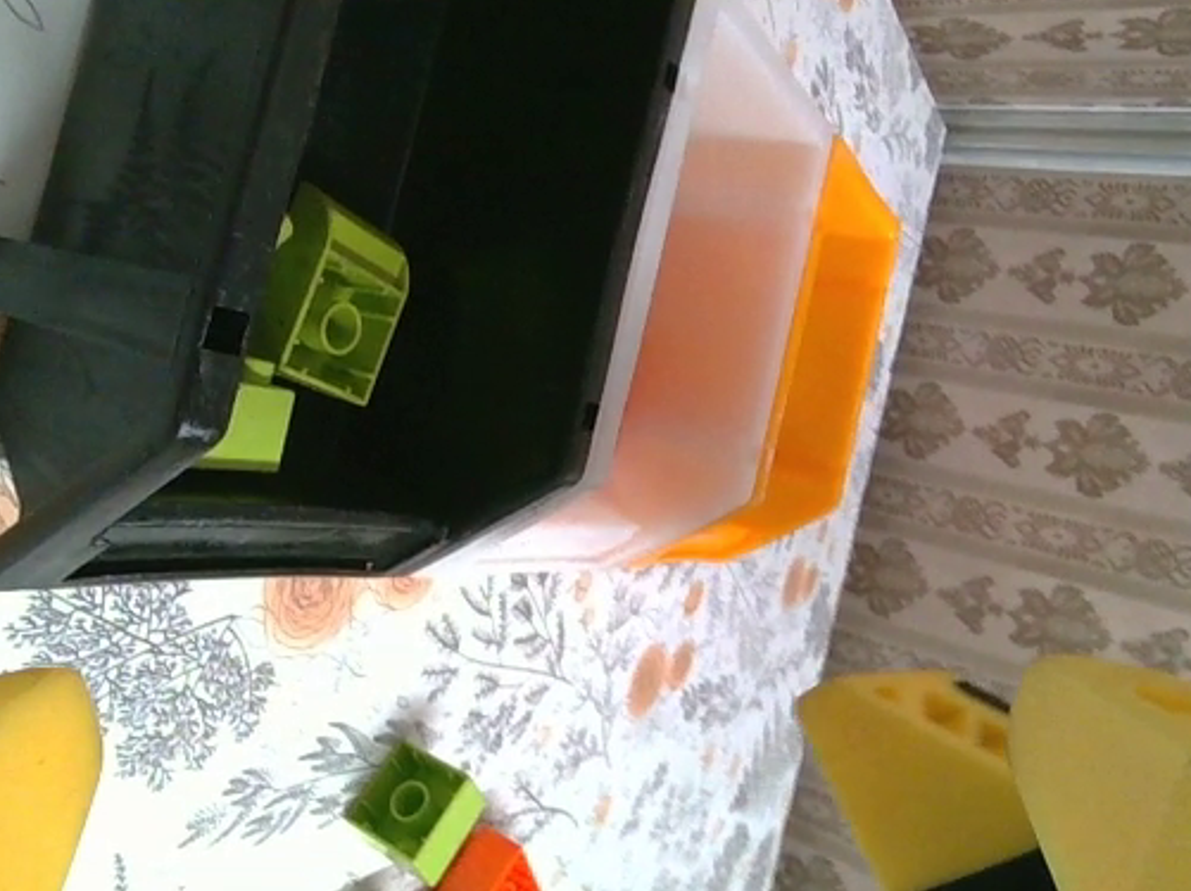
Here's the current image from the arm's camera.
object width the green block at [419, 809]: 3.6 cm
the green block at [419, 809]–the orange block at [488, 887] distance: 6.5 cm
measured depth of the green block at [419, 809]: 31.0 cm
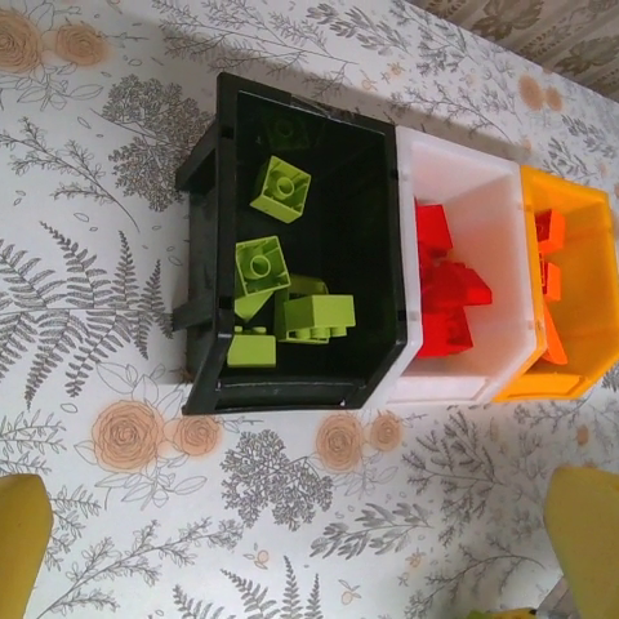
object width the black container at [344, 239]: 13.2 cm
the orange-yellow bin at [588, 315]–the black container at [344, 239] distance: 24.5 cm
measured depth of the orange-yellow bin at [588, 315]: 43.5 cm
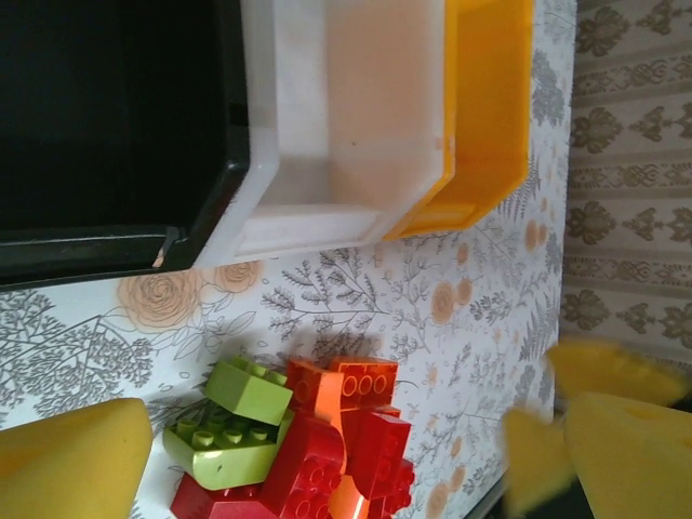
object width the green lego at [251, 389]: 2.5 cm
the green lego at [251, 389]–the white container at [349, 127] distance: 16.0 cm
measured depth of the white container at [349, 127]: 25.6 cm
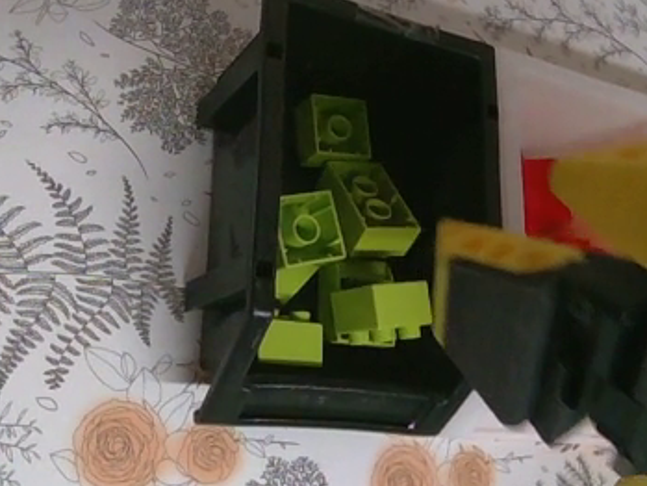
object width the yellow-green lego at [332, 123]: 3.6 cm
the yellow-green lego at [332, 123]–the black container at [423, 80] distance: 4.8 cm
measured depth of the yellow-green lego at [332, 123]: 36.4 cm
